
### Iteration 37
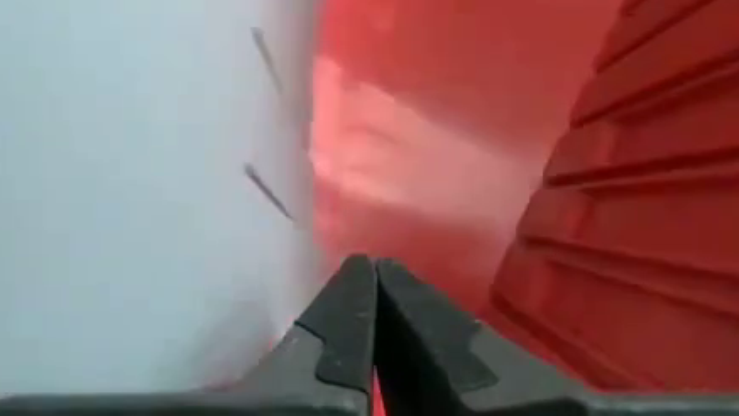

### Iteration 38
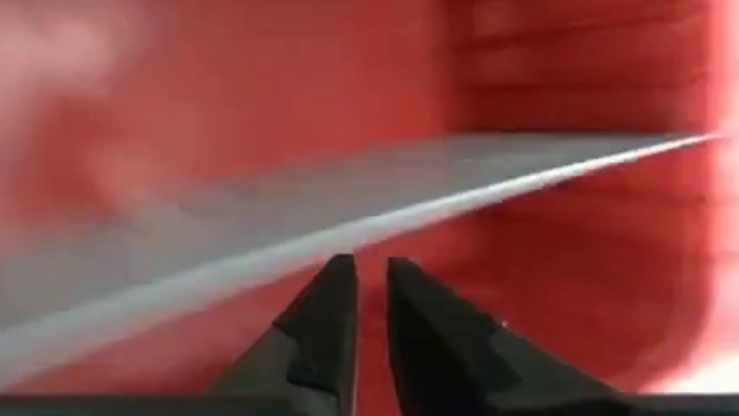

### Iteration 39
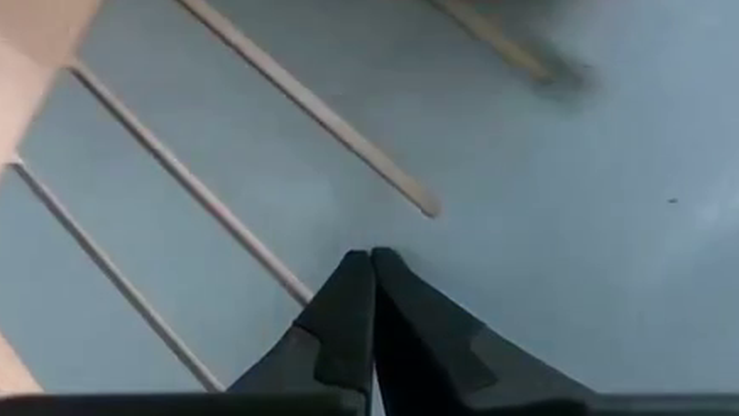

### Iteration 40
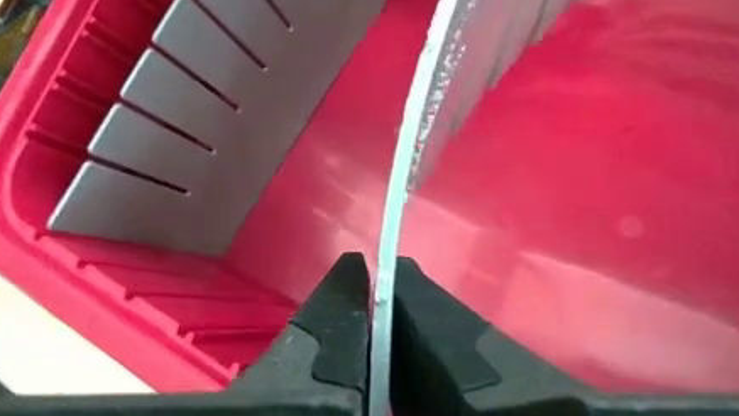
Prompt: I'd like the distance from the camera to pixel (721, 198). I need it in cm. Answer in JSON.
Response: {"answer_cm": 27.7}

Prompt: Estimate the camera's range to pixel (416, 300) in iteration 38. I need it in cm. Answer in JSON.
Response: {"answer_cm": 8.5}

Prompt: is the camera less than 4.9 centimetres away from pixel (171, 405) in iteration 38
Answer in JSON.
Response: {"answer": true}

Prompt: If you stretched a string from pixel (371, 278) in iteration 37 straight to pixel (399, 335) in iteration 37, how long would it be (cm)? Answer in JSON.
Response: {"answer_cm": 1.4}

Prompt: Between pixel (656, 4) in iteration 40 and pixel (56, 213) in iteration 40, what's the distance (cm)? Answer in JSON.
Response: {"answer_cm": 31.6}

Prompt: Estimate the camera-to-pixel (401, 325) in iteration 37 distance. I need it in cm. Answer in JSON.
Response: {"answer_cm": 8.2}

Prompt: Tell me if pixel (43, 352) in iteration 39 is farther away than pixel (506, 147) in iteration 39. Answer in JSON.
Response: {"answer": true}

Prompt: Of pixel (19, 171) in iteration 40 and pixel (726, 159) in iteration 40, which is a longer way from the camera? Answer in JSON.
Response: {"answer": "pixel (726, 159) in iteration 40"}

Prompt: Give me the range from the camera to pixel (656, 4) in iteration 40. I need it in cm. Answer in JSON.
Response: {"answer_cm": 29.9}

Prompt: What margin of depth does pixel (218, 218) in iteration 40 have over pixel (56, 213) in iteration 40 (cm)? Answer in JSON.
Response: {"answer_cm": 10.0}

